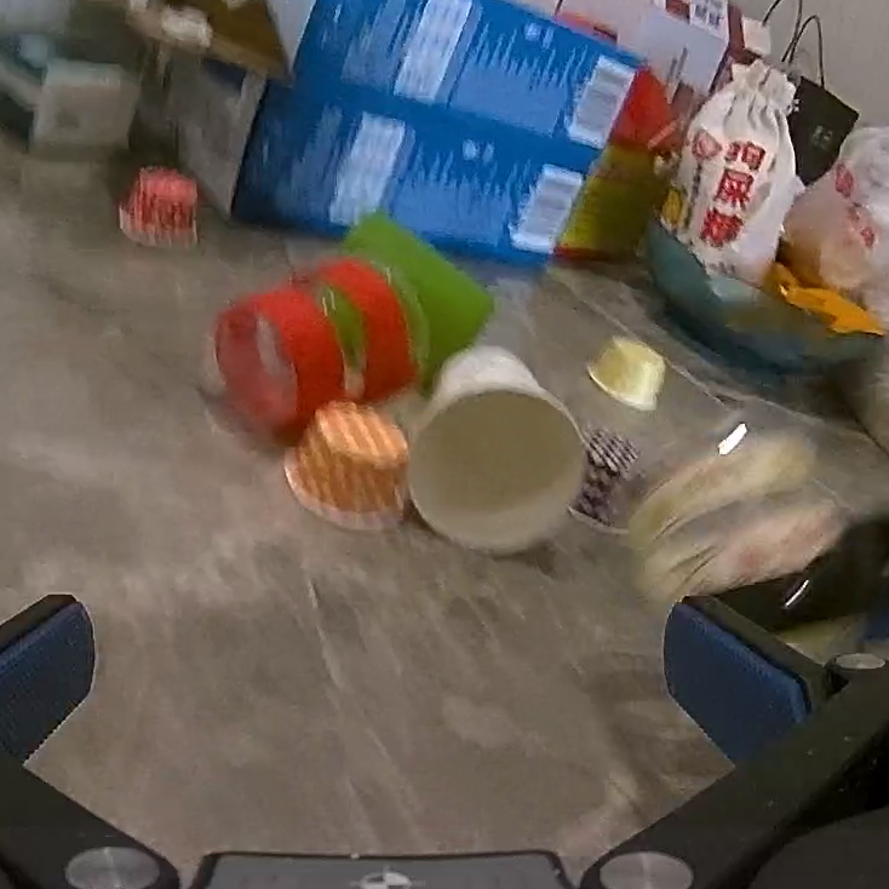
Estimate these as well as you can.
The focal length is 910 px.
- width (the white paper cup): 0.071 m
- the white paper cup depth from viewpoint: 0.357 m
